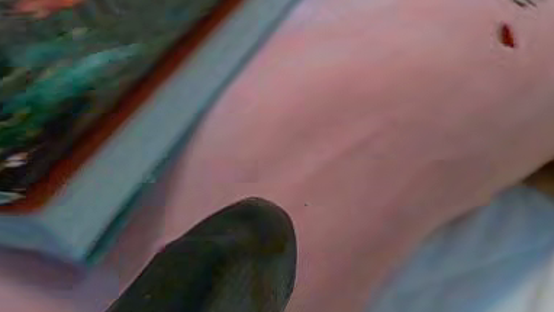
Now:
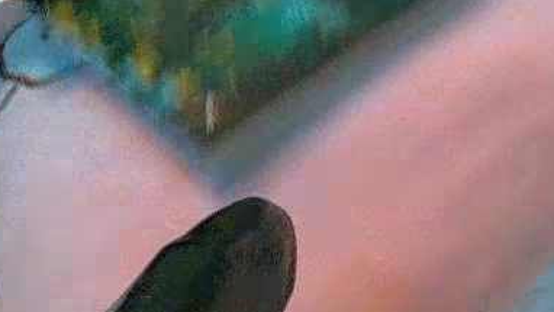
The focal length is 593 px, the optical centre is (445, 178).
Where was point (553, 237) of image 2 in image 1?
[394, 237]
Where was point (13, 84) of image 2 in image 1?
out of view
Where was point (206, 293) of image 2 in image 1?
on the gripper
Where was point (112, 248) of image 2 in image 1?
out of view
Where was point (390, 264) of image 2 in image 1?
hidden
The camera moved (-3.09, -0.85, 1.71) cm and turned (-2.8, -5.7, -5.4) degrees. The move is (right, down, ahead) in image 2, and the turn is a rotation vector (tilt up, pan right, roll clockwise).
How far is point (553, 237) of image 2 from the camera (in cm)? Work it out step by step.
In image 1: (394, 237)
Lens distortion: small
With the camera's turn undone = (394, 237) rotated by (2.8, 5.7, 5.4) degrees = (449, 205)
Disparity in x = 449 − 553 = -104 px
Pixels from centre = 449 − 445 = 4 px
Depth = (focal length × move right − pixels from centre × move ahead) / disparity = (593 × (-3.09) − 4 × 1.71) / (-104) = (-1832.37 − 6.84) / (-104) = -1839.21 / (-104) = 17.7 cm
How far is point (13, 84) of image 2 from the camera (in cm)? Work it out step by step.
In image 1: out of view, so can't triangulate
Depth ≈ 18.9 cm
